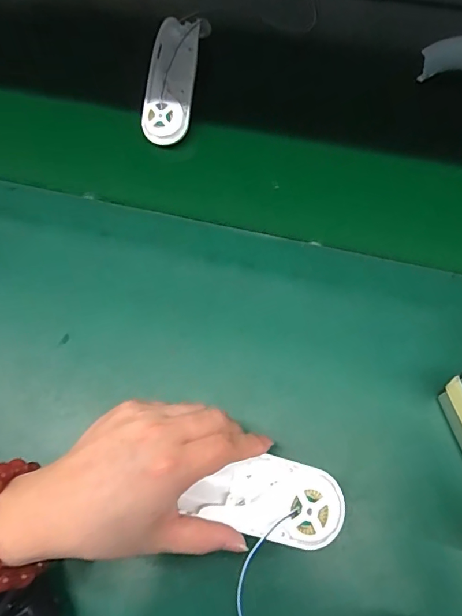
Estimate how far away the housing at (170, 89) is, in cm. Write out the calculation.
Opposite edges: (176, 18), (159, 146)
Actual span: about 14.9 cm
Apparent span = sqrt((176 - 159)^2 + (146 - 18)^2) = 129 px
Focal length: about 440 px
Distance = focal length * actual span / apparent span = 440 * 14.9 / 129 = 50.8 cm
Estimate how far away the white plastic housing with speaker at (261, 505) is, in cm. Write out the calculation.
Opposite edges: (189, 488), (340, 531)
Actual span: about 11.1 cm
Apparent span = sqrt((340 - 189)^2 + (531 - 488)^2) = 157 px
Distance = focal length * actual span / apparent span = 440 * 11.1 / 157 = 31.1 cm
